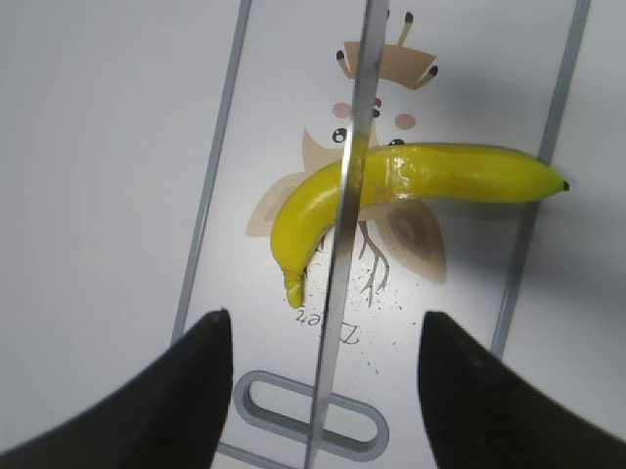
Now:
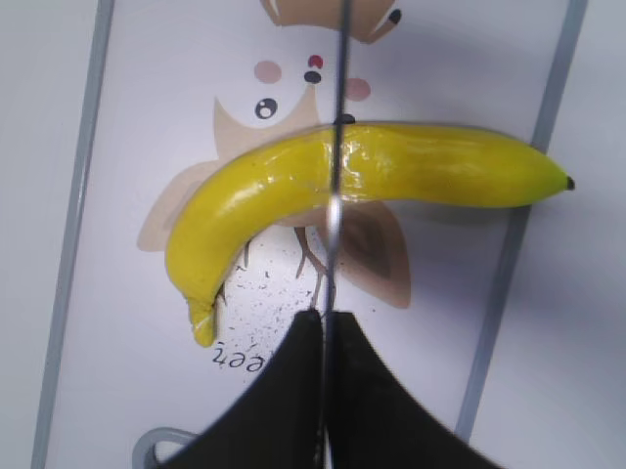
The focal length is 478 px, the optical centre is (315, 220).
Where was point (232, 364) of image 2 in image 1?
[310, 323]
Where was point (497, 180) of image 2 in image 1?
[508, 183]
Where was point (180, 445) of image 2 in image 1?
[271, 385]
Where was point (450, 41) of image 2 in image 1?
[475, 85]
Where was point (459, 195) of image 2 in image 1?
[480, 194]
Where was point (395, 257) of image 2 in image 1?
[435, 243]
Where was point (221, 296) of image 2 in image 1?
[305, 270]
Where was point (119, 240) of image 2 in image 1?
[232, 230]
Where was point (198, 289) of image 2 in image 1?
[292, 264]
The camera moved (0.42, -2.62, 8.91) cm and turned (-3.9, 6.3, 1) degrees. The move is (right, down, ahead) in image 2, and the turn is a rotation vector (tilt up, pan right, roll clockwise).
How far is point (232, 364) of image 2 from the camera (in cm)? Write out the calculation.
Same point in image 1: (310, 323)
Lens distortion: small
With the camera's turn undone = (310, 323) rotated by (3.9, -6.3, -1) degrees = (259, 290)
Disparity in y = 290 - 364 = -74 px
Pixels from centre = 290 - 220 = 70 px
Depth = (focal length × move down - pixels from centre × move ahead) / disparity = (478 × (-2.62) - 70 × 8.91) / (-74) = (-1252.36 - 623.7) / (-74) = -1876.06 / (-74) = 25.4 cm
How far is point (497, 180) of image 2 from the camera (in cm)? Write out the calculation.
Same point in image 1: (508, 183)
Lens distortion: small
With the camera's turn undone = (508, 183) rotated by (3.9, -6.3, -1) degrees = (450, 149)
Disparity in x = 450 - 497 = -47 px
Pixels from centre = 450 - 315 = 135 px
Depth = (focal length × move right - pixels from centre × move ahead) / disparity = (478 × 0.42 - 135 × 8.91) / (-47) = (200.76 - 1202.85) / (-47) = -1002.09 / (-47) = 21.3 cm
